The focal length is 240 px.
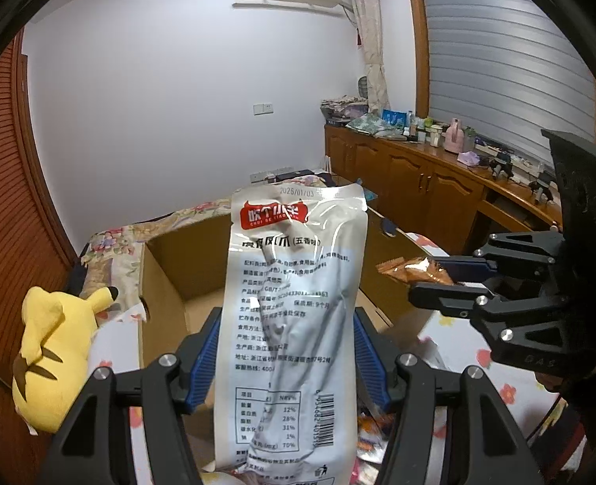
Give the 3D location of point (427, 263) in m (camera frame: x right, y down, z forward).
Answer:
(0.086, 0.013, 0.144)

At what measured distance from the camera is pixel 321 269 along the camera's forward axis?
0.343ft

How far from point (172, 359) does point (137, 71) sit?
1995 mm

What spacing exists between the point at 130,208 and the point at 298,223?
2.082 meters

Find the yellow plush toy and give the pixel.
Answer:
[52, 354]

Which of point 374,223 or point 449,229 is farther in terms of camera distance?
point 449,229

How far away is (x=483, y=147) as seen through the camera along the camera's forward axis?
3.829 feet

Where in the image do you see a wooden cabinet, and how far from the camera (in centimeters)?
(421, 177), 134.7 centimeters

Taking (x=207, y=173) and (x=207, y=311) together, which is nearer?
(x=207, y=311)

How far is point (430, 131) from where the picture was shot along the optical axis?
4.628 feet

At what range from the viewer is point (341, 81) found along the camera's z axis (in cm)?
190.0

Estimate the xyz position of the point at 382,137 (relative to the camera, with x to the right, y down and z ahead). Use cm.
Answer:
(61.6, -75.8, 155.4)

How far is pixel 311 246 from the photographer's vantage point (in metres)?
0.112

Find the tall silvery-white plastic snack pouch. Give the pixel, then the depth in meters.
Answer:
(292, 323), 0.090 meters

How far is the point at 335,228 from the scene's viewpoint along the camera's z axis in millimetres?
117

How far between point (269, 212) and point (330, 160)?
88.93 inches

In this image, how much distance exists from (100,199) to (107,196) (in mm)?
75

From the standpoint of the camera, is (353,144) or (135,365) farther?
(353,144)

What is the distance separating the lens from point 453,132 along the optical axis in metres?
1.203

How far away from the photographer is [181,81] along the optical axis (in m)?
1.345
